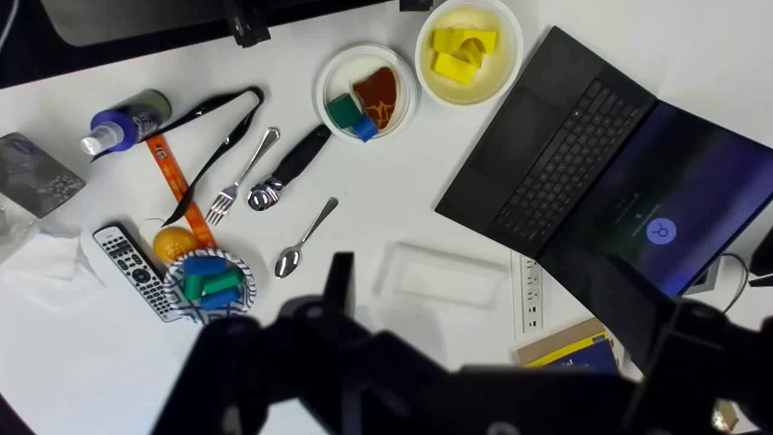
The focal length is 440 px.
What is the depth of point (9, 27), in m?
0.573
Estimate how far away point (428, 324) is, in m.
0.885
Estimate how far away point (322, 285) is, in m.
0.816
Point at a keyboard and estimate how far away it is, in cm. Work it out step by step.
Position in the image: (583, 145)
Edges: (514, 241), (619, 95)
Span in pixels = √((619 - 514)² + (241 - 95)²) = 180 px
True span ≈ 29.1 cm
Depth = focal length × true span / span in pixels = 440 × 29.1 / 180 = 71.1 cm
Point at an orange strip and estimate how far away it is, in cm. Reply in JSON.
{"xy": [157, 144], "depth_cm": 66.1}
